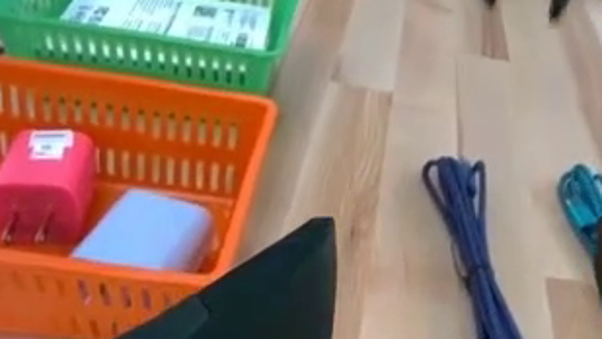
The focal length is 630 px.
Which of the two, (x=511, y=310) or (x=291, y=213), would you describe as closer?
(x=511, y=310)

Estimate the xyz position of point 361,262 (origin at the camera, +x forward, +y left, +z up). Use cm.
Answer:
(30.2, -3.0, -4.4)

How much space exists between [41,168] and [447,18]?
0.360 m

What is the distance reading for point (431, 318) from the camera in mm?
279

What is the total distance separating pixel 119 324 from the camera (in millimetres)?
240

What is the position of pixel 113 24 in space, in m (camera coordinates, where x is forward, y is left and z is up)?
(0.380, 0.104, 0.083)

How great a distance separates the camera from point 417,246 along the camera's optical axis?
313mm

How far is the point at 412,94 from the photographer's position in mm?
423

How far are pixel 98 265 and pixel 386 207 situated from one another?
159mm

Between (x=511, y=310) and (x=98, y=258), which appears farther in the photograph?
(x=511, y=310)

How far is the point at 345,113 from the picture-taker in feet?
1.307

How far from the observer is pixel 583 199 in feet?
1.082

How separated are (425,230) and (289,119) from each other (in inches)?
4.52

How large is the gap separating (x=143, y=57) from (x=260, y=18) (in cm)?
9.1

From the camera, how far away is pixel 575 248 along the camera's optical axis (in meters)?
0.319

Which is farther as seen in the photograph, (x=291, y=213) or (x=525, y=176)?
(x=525, y=176)

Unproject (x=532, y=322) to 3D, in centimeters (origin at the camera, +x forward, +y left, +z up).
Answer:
(27.9, -10.6, -7.0)

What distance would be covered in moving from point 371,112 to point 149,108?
6.00 inches

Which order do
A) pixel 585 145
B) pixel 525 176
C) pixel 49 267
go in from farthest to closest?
1. pixel 585 145
2. pixel 525 176
3. pixel 49 267

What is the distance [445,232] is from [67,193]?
0.175 meters

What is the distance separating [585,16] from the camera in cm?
56.7

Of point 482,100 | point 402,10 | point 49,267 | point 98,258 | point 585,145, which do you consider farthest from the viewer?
point 402,10

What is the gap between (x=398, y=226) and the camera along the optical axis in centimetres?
32.2
